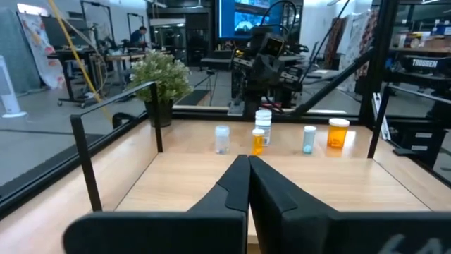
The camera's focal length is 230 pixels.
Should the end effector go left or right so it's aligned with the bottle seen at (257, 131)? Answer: Hmm, right.
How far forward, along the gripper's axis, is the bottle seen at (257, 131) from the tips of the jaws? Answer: 37.8 cm from the fingertips.
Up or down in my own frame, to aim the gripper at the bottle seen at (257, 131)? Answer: Move the gripper down.
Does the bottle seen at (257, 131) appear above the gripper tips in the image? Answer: Yes.
